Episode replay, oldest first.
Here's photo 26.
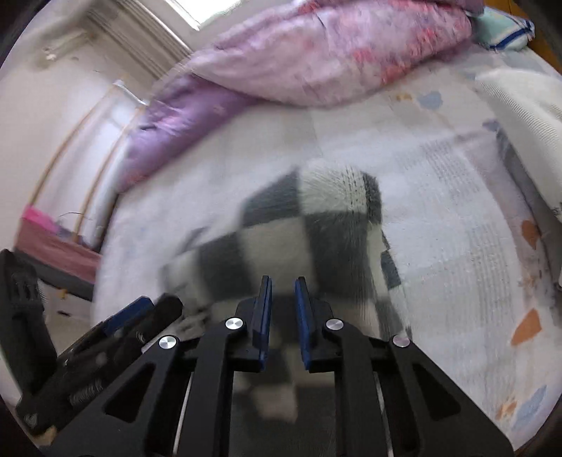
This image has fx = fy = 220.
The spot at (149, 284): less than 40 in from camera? yes
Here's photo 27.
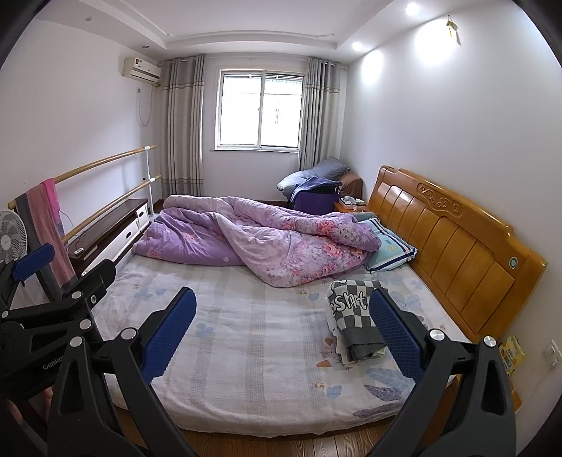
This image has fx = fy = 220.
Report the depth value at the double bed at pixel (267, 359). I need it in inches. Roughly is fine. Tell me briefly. 27 in.
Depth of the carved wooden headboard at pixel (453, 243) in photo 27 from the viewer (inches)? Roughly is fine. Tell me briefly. It's roughly 38 in from the lens.
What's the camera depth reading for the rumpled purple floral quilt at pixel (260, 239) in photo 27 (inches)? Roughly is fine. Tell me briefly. Roughly 49 in.
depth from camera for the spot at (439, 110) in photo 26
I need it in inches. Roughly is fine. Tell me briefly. 10 in, roughly.
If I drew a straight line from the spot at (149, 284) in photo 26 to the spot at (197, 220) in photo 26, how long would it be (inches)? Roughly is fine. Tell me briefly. I'd say 8 in.
